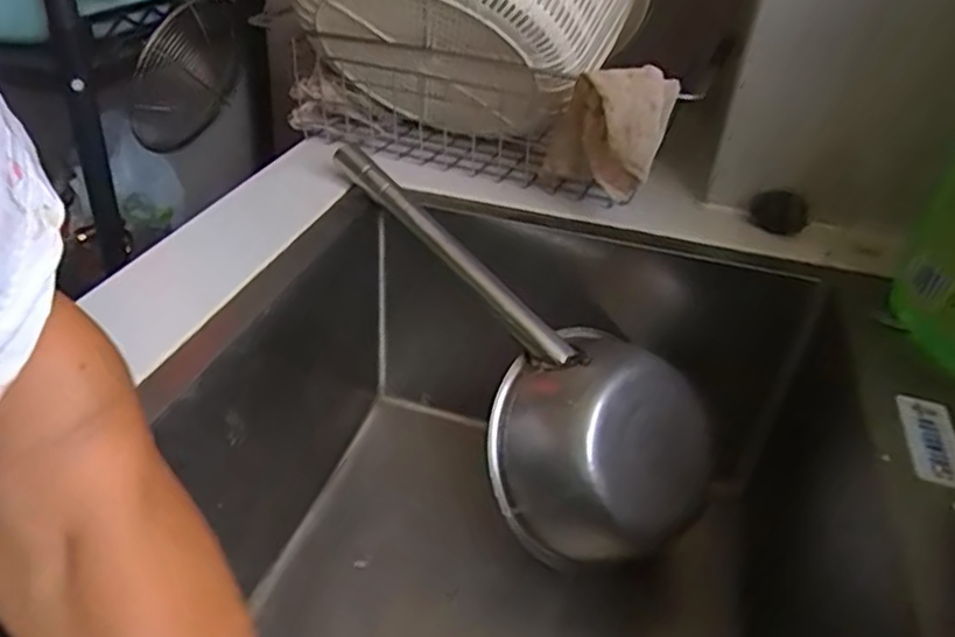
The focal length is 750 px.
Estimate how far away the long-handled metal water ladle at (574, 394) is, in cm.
57.3
